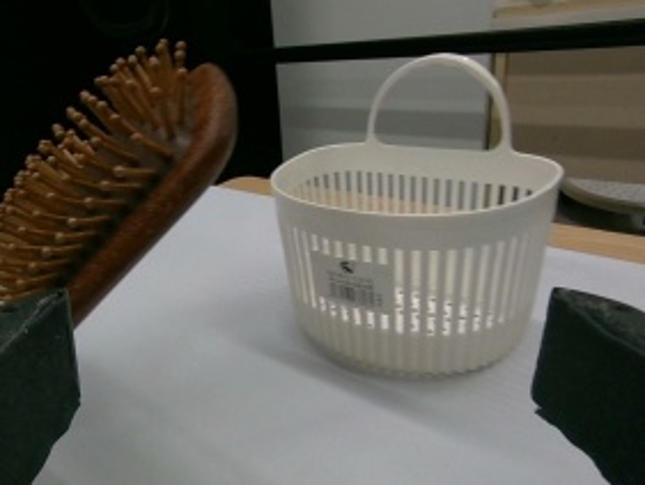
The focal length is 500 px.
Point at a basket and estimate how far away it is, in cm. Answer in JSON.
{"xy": [414, 224], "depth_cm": 23.0}
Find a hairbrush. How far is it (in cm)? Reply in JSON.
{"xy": [111, 180], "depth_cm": 15.9}
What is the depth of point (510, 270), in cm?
24.6
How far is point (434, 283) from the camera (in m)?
0.24
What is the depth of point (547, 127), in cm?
126.3
